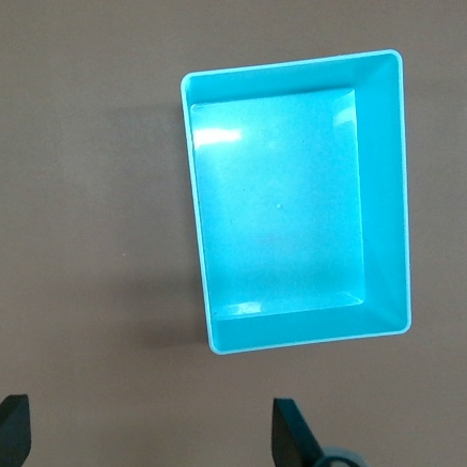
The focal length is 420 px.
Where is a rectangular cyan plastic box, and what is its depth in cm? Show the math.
Position in the image: (393, 192)
Endpoints: (289, 62), (320, 342)
Apparent size = sqrt((320 - 289)^2 + (342 - 62)^2) = 282 px
True size ≈ 31.6 cm
Distance = focal length * true size / apparent size = 420 * 31.6 / 282 = 47.1 cm
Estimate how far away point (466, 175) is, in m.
0.553
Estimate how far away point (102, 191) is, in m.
0.557
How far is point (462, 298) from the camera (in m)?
0.577
